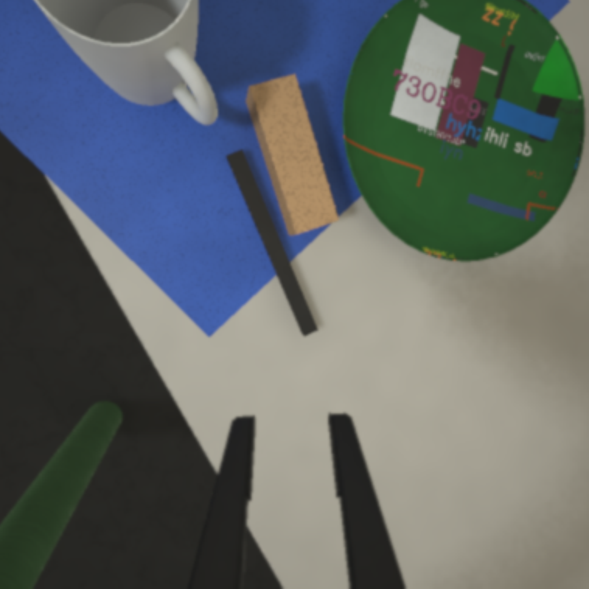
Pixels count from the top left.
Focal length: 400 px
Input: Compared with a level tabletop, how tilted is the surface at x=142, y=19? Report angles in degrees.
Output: 0 degrees
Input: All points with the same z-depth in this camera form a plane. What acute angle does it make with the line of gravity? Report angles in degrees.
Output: 77 degrees
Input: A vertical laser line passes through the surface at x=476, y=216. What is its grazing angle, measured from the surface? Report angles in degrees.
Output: 88 degrees
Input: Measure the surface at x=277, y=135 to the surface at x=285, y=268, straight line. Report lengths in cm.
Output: 9.3 cm
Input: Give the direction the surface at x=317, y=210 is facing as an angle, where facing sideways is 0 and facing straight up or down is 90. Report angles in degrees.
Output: 90 degrees
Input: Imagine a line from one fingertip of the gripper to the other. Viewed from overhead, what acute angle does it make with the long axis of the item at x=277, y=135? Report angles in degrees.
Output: 73 degrees
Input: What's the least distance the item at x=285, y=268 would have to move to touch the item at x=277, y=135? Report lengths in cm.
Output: 0.9 cm
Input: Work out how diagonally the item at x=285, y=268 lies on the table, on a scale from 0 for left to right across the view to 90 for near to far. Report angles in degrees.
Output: 67 degrees
